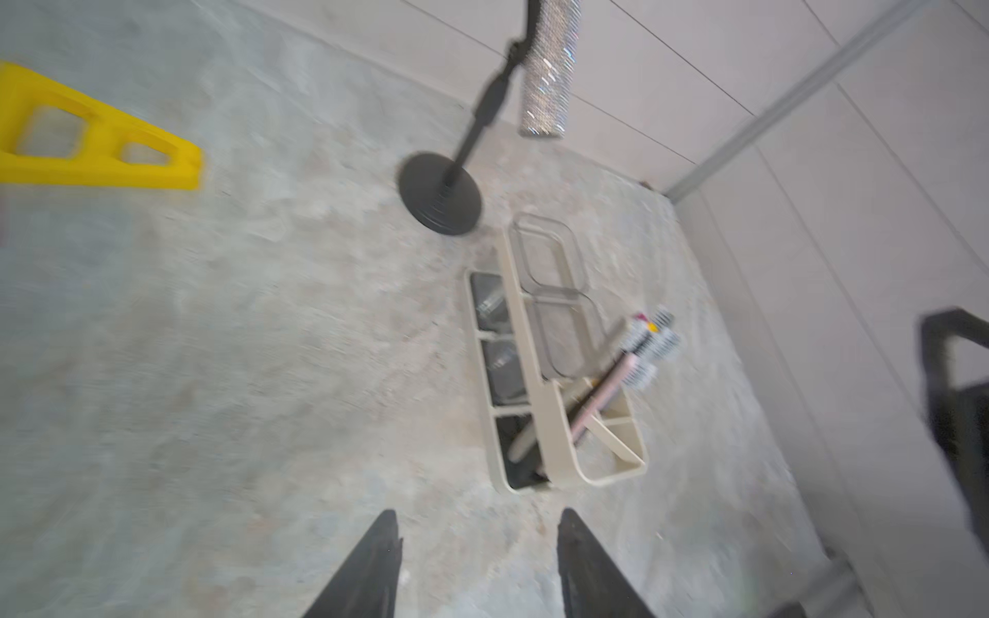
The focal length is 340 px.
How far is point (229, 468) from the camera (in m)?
0.23
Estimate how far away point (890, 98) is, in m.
0.55
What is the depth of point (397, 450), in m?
0.29
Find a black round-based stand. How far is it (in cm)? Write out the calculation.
Location: (444, 207)
Endpoints: (402, 165), (476, 222)
Apparent span = sqrt((476 - 402)^2 + (222 - 165)^2) = 93 px
Actual span ≈ 10.7 cm
Distance = focal length * actual span / apparent span = 340 * 10.7 / 93 = 39.1 cm
